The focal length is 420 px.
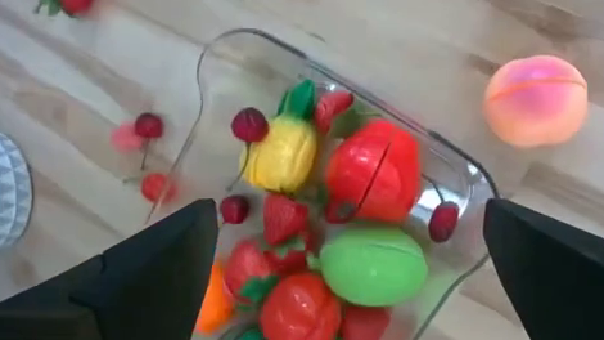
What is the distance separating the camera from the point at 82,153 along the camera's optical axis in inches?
15.99

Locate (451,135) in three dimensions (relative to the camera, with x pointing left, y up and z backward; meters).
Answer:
(-0.100, 0.023, -0.274)

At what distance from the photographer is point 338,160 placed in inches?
10.08

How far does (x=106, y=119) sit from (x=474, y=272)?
1.102 ft

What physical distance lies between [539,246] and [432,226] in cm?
18.4

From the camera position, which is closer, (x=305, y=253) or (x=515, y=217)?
(x=515, y=217)

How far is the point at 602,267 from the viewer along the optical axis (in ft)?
0.230

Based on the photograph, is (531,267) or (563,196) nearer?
(531,267)

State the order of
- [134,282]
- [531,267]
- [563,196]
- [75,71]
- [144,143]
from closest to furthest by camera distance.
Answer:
[134,282], [531,267], [563,196], [144,143], [75,71]

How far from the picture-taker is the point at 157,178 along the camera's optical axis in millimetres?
358

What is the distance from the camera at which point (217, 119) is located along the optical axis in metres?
0.344

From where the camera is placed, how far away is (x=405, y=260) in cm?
25.0

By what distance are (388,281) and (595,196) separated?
5.32 inches

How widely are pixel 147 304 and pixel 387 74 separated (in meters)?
0.249

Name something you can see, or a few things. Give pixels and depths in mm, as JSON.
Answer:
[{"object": "pink-orange peach", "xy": [535, 99], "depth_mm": 215}]

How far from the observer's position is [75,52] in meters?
0.402

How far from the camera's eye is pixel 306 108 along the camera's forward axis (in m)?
0.285

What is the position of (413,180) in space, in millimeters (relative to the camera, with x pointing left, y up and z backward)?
(-66, -6, -245)
